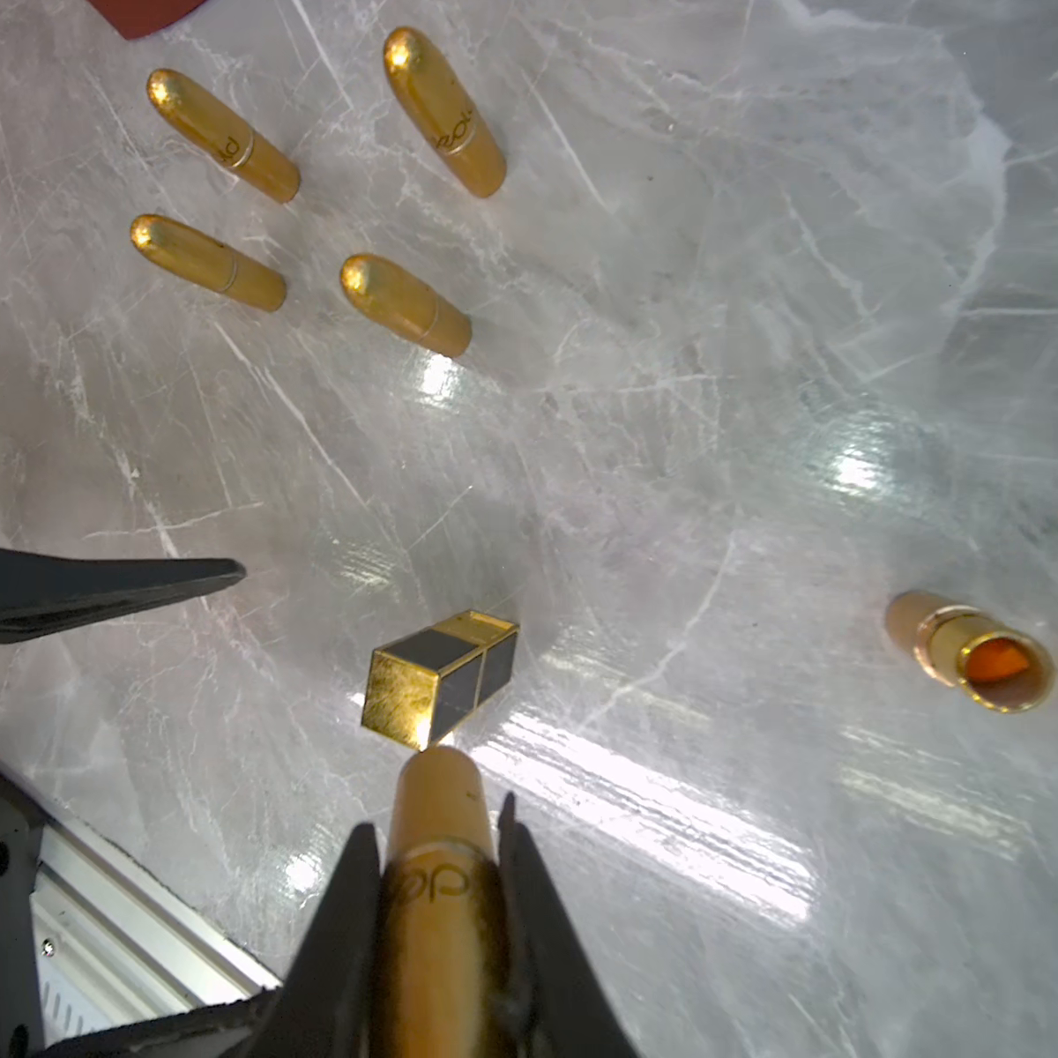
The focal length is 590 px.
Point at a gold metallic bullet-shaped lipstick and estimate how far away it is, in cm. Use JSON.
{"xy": [441, 915], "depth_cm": 7.5}
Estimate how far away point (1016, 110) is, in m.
0.170
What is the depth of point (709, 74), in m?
0.204
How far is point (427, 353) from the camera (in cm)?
25.2
